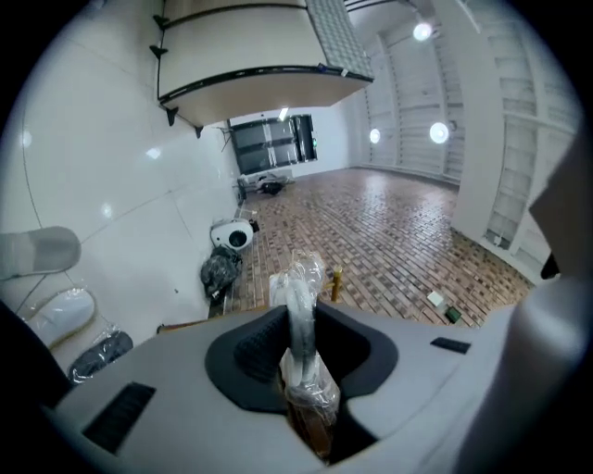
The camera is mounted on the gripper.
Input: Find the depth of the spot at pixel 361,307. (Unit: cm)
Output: 73 cm
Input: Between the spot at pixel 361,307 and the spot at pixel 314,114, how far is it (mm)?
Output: 6142 mm
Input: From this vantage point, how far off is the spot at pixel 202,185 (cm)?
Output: 128 cm
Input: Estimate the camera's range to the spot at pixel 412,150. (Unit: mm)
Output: 3583 mm
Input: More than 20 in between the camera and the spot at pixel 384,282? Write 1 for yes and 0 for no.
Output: 1
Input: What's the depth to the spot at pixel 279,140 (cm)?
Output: 462 cm
